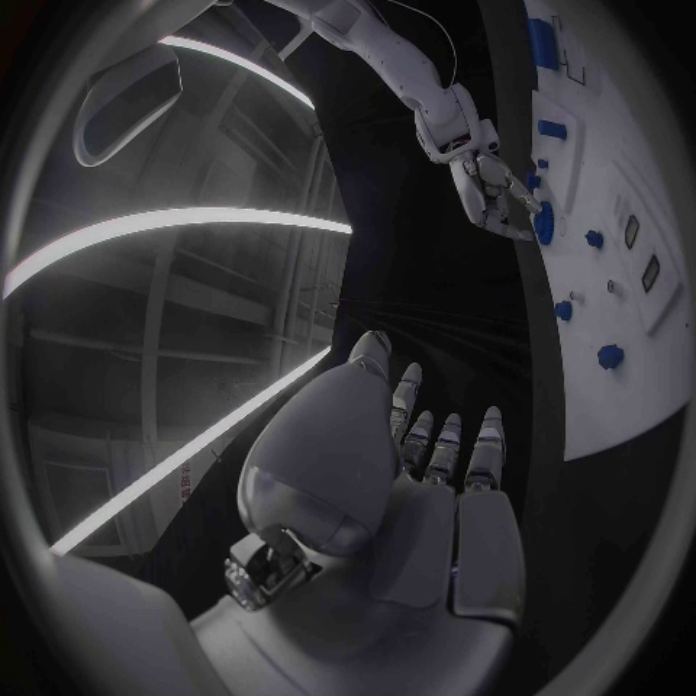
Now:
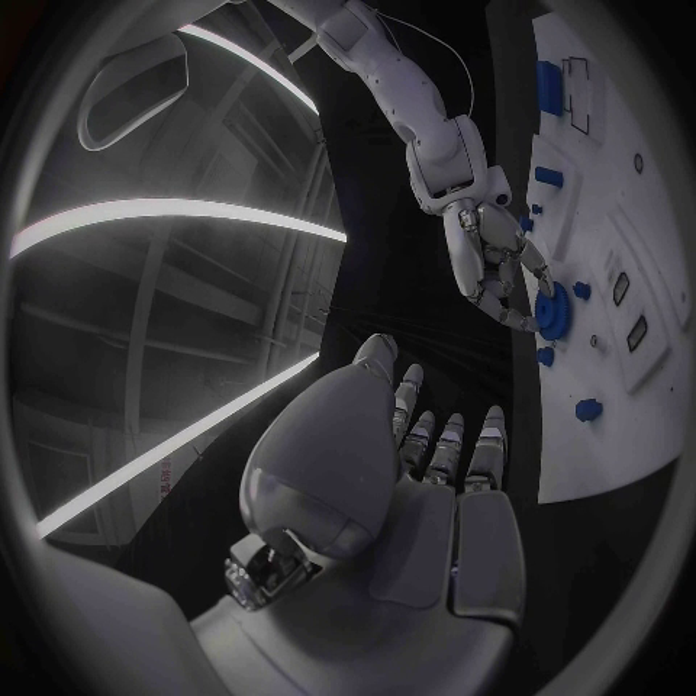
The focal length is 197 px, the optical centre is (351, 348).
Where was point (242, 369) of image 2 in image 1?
[255, 369]
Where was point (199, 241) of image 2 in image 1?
[204, 248]
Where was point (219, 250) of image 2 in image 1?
[225, 254]
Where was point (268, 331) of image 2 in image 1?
[279, 330]
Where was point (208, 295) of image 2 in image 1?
[217, 300]
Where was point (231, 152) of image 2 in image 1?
[229, 157]
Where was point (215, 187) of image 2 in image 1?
[216, 193]
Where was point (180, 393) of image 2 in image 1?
[195, 399]
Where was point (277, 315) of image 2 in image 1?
[287, 313]
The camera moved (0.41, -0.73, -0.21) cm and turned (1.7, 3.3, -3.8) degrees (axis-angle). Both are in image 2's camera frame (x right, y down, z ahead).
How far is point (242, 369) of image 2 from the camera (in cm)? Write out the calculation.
Same point in image 1: (255, 369)
Lens distortion: too large to triangulate
Depth by eye ~ 226.1 cm
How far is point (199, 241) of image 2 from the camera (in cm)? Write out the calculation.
Same point in image 1: (204, 248)
Lens distortion: too large to triangulate
Depth by eye ~ 158.7 cm
